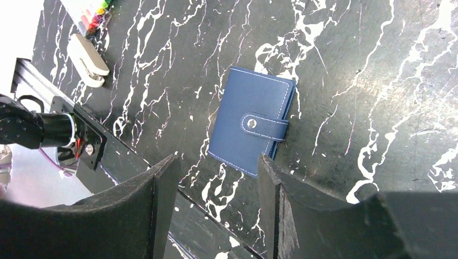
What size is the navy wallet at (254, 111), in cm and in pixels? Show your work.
Real size ~ 10.3 cm
Endpoints: (238, 169), (265, 74)
Size in the image = sqrt((265 - 238)**2 + (169 - 74)**2) = 99 px
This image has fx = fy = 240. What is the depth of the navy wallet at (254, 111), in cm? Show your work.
Distance from the camera = focal length * real size / size in the image = 240 * 10.3 / 99 = 25.0 cm
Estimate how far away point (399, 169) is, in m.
0.197
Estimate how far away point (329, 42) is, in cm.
22.5
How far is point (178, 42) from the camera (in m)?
0.321
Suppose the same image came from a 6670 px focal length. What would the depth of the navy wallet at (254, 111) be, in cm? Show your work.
Distance from the camera = focal length * real size / size in the image = 6670 * 10.3 / 99 = 693.9 cm
